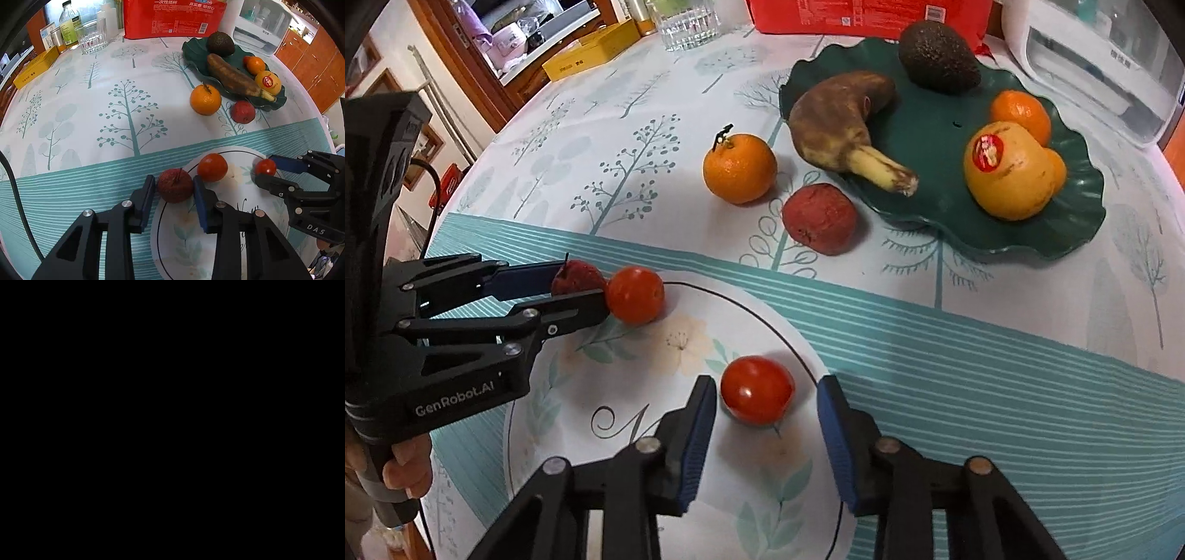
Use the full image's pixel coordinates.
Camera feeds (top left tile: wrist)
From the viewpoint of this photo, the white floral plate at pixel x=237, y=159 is 5.8 inches away.
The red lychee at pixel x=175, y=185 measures 1.2 inches across.
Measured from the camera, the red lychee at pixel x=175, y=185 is 4.1 inches away.
